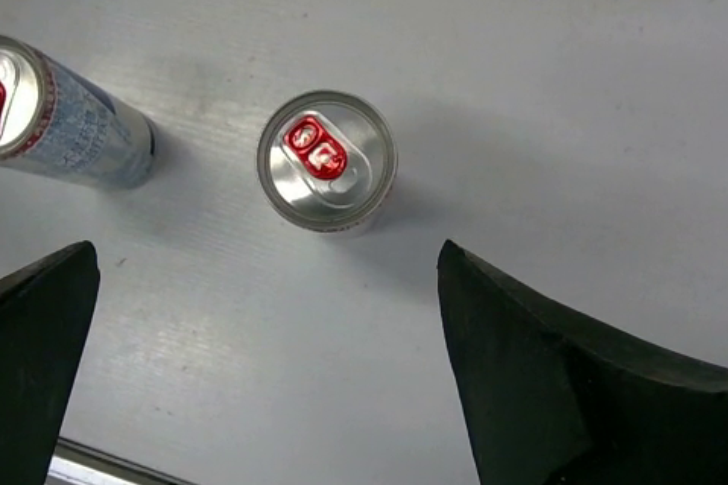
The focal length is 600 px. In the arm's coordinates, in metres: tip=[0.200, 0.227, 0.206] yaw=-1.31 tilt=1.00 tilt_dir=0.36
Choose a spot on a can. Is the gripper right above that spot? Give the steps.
Can: at (8, 107)
Where the gripper would land: (334, 259)
Error right in the picture ~ -0.116 m
Error up in the picture ~ 0.060 m
Picture right, in the arm's axes = (cos(yaw), sin(yaw)) = (cos(-1.31), sin(-1.31)) = (0.258, -0.966)
Picture up, in the arm's axes = (-sin(yaw), cos(yaw)) = (0.966, 0.258)
Move = error right * picture right + error up * picture up = -0.116 * (0.258, -0.966) + 0.060 * (0.966, 0.258) = (0.028, 0.128) m
New position = tip + move = (0.200, 0.227) + (0.028, 0.128) = (0.228, 0.355) m
Length of the move = sqrt(0.028**2 + 0.128**2) = 0.131 m
Lined up (within 0.02 m)? 0.131 >= 0.02, so no
